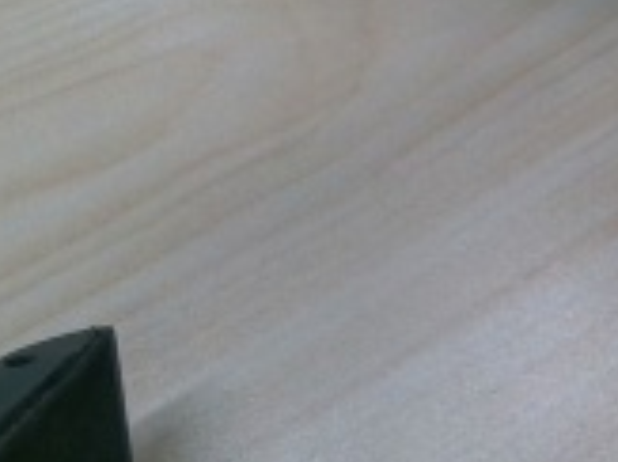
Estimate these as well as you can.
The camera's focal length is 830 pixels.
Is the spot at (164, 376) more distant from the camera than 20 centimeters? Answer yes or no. No
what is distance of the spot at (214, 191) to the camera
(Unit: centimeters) 12.8
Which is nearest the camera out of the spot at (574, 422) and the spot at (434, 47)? spot at (574, 422)
